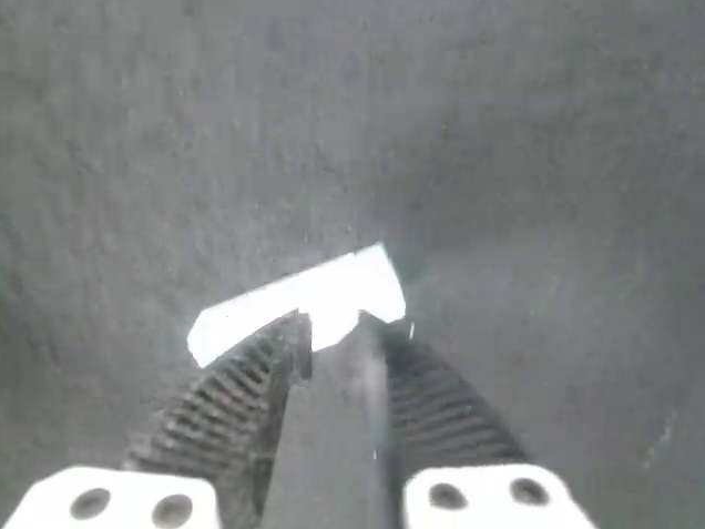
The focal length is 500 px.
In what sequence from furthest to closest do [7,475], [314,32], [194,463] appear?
1. [7,475]
2. [314,32]
3. [194,463]

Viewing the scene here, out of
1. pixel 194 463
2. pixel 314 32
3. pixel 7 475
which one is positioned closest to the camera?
pixel 194 463

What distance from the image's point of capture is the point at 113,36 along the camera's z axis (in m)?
0.126

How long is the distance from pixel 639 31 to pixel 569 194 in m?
0.041

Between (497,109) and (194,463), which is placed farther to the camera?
(497,109)

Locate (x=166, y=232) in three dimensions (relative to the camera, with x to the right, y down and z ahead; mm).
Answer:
(-53, -9, 144)

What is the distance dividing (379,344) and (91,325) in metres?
0.093

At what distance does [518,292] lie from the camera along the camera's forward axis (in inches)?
5.68

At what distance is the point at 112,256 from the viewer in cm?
14.7

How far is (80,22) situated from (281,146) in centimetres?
5.7

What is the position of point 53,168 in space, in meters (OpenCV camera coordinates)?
(-0.082, -0.026, 0.139)

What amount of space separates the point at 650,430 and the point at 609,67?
0.114m

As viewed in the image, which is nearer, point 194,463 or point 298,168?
point 194,463

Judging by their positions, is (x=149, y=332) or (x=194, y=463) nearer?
(x=194, y=463)

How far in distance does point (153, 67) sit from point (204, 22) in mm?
17

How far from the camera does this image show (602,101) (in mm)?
125

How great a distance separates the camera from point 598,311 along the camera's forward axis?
0.476 ft

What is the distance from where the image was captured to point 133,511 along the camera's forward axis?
0.070m

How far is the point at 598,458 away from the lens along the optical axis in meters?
0.164

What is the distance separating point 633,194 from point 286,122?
0.308 ft

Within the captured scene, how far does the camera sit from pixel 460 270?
0.143 m

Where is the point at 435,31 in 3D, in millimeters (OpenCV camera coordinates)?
(20, -56, 121)

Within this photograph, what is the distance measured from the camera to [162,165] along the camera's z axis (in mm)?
137
